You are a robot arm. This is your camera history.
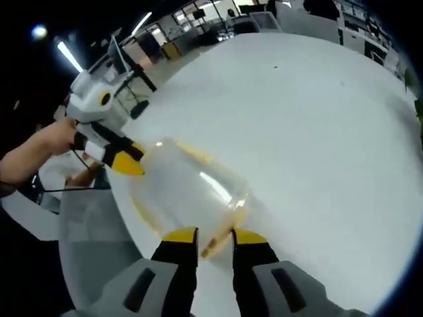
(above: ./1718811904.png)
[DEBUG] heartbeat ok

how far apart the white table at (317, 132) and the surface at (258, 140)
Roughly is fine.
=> Approx. 12 centimetres.
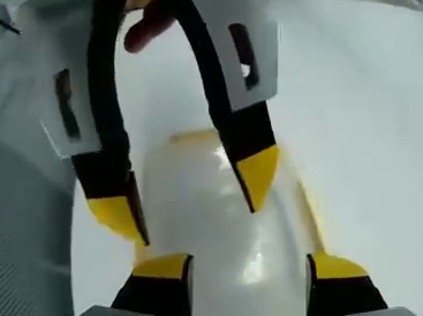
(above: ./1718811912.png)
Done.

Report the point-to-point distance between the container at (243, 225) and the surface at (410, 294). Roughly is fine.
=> Approx. 19 centimetres.
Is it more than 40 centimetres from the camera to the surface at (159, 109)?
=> Nope.
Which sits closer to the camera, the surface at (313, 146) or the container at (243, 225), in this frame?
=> The container at (243, 225).
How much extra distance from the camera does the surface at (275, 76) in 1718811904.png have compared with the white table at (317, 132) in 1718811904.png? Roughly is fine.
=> Approx. 11 centimetres.
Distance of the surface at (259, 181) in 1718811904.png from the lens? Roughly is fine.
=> Approx. 20 centimetres.
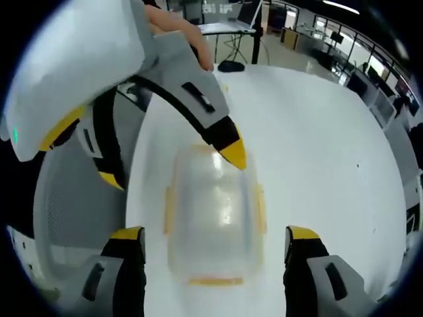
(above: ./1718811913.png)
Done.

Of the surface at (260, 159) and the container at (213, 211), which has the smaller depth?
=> The container at (213, 211).
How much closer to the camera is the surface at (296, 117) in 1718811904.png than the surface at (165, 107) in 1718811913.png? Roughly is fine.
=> 12 centimetres.
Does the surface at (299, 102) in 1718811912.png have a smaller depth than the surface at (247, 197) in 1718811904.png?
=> Nope.
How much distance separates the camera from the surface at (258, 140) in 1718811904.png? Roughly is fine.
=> Approx. 24 centimetres.
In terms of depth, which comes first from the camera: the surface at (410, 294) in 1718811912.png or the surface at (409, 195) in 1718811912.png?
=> The surface at (410, 294) in 1718811912.png.
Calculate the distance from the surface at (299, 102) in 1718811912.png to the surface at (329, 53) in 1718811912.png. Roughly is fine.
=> Approx. 14 centimetres.
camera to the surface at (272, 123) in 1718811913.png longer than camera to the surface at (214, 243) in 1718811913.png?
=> Yep.
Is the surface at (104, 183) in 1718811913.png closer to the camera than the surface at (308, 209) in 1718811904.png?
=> Nope.
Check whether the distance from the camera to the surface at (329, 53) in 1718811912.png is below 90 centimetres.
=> Yep.
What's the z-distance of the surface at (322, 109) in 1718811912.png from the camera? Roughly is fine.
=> Approx. 28 centimetres.
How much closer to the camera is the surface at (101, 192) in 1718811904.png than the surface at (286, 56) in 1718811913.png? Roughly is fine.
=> 201 centimetres.
